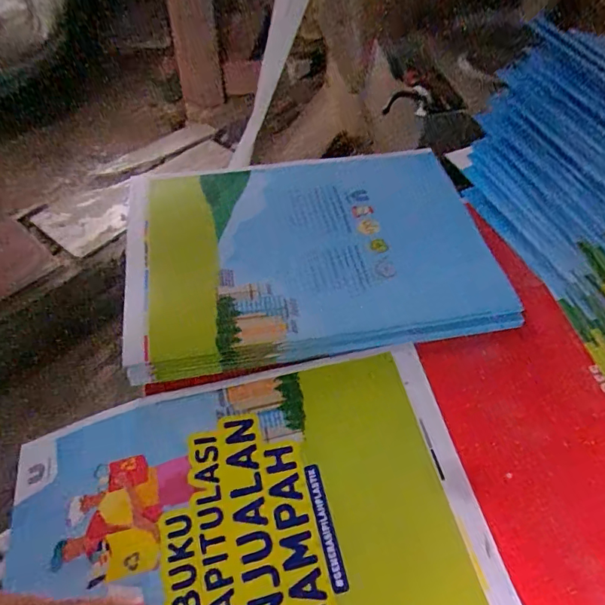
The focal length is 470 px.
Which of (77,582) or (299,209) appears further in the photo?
(299,209)

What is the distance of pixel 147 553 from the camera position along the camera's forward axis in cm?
29.6

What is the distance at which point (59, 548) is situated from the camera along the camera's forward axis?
0.311 meters

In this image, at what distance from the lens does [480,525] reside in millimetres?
312

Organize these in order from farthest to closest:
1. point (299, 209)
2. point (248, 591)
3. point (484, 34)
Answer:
point (484, 34) → point (299, 209) → point (248, 591)

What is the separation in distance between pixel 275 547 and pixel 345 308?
18.6 cm

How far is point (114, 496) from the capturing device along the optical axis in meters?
0.318

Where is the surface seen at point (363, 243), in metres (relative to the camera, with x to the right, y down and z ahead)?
(0.057, -0.054, 0.430)

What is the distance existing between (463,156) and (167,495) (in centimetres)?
43.7

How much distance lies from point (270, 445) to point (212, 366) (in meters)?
0.075

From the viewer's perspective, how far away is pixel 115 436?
34.4 cm

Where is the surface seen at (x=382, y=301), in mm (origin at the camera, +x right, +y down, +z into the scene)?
(69, -1, 401)

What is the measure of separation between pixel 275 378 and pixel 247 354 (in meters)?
0.028

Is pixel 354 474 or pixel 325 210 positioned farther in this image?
pixel 325 210

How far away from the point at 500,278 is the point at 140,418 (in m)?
0.317

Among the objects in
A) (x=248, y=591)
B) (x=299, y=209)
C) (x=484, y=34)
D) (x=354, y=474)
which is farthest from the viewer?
(x=484, y=34)

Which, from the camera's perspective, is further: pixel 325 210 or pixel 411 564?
pixel 325 210

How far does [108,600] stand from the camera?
28.0cm

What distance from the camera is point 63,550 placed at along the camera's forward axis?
0.309 meters

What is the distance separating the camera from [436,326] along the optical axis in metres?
0.391

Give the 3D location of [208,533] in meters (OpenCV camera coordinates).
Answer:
(-0.061, 0.149, 0.302)

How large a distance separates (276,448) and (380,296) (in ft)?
0.509

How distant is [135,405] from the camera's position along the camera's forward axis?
1.153 feet
